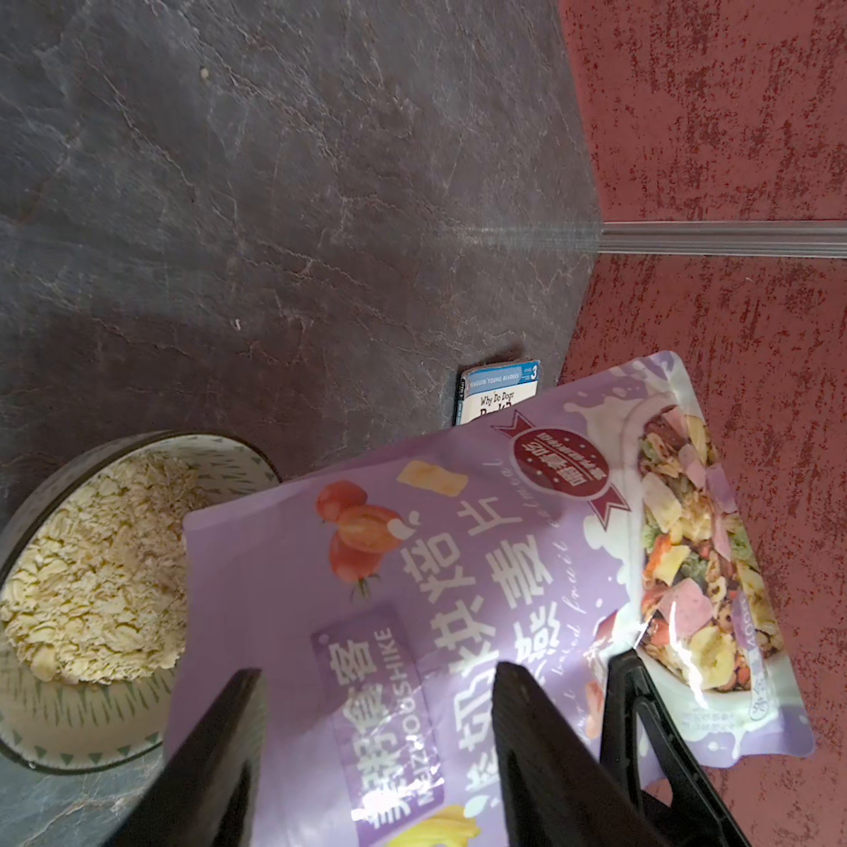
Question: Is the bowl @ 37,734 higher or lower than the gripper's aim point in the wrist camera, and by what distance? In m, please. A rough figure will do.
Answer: down: 0.06 m

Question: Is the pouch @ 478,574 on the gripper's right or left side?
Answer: right

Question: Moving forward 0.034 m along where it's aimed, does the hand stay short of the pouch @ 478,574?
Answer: yes

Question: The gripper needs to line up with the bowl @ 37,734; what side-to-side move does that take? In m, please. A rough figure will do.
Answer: left: 0.11 m

